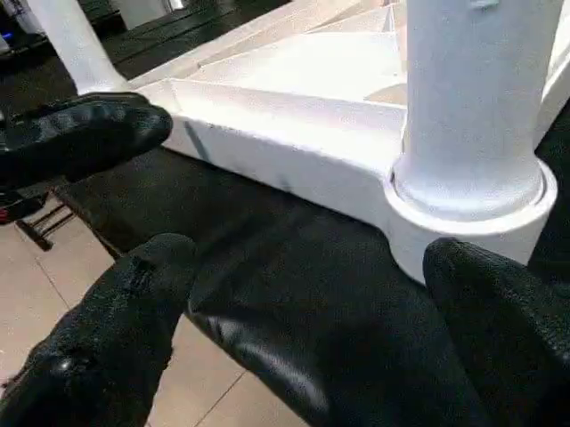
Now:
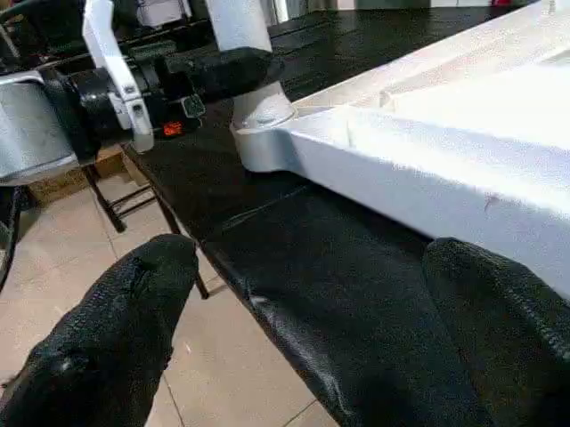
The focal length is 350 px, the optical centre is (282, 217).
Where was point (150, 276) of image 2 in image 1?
on the gripper
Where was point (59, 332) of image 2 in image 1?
on the gripper
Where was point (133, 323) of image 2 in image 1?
on the gripper
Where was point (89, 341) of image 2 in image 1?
on the gripper
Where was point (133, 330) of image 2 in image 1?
on the gripper
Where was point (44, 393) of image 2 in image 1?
on the gripper
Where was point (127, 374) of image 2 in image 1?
on the gripper
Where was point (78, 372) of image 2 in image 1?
on the gripper
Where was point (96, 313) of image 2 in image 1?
on the gripper
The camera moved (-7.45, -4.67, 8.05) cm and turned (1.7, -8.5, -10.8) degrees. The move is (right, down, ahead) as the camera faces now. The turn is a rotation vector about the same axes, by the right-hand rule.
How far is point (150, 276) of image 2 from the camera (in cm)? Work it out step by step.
Match in image 1: it moves with the camera, so can't triangulate
Estimated depth ≈ 7.6 cm
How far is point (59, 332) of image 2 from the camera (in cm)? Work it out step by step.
Match in image 1: it moves with the camera, so can't triangulate
Estimated depth ≈ 6.0 cm
